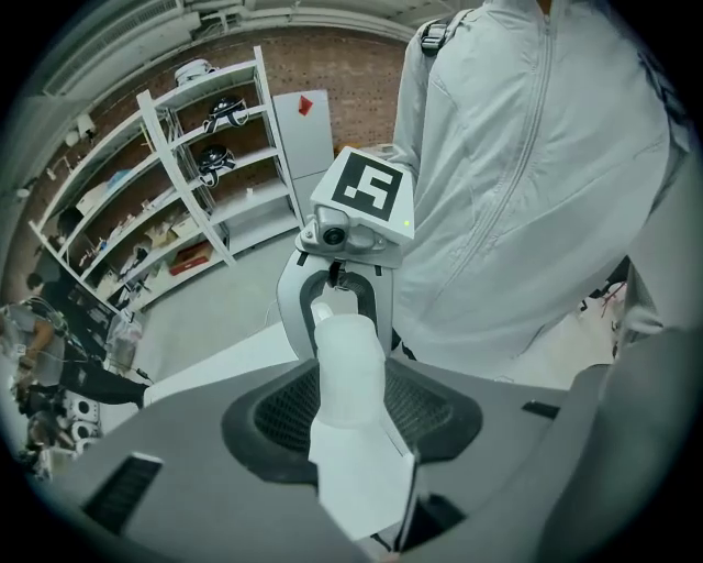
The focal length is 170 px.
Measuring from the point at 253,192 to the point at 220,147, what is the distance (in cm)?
68.2

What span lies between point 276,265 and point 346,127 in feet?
7.83

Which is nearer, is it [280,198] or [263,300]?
[263,300]

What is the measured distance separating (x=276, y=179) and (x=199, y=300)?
6.188 ft

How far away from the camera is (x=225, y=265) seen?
198.0cm

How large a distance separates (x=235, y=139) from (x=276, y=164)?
0.64m

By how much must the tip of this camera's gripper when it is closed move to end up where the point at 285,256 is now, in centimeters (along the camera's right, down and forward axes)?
(-85.6, -27.5, 192.1)

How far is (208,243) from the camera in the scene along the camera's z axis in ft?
6.20

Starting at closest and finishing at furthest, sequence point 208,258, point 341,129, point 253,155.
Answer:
point 253,155, point 208,258, point 341,129

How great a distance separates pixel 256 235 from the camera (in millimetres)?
2048

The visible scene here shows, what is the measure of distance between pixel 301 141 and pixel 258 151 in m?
0.53

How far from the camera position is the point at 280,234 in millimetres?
2292

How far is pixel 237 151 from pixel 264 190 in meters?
0.68

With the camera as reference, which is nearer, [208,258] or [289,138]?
[289,138]

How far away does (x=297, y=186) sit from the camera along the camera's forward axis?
1.85m

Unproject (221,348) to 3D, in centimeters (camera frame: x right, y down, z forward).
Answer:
(-131.2, 74.3, 135.1)

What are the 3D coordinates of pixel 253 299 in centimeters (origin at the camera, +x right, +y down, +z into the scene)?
(-108.2, 27.9, 167.0)

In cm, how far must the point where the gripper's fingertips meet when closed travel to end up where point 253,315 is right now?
181.9

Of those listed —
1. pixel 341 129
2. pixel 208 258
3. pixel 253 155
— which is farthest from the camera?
pixel 341 129

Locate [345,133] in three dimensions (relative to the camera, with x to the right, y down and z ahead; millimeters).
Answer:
(-105, -2254, 2218)

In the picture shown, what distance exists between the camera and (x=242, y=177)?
6.135 feet

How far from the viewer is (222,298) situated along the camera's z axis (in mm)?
1679

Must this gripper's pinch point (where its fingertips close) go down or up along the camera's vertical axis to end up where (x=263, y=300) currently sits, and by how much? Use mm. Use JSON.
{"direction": "down", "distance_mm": 231}

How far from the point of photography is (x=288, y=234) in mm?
2290

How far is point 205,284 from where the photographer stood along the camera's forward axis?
1.80m
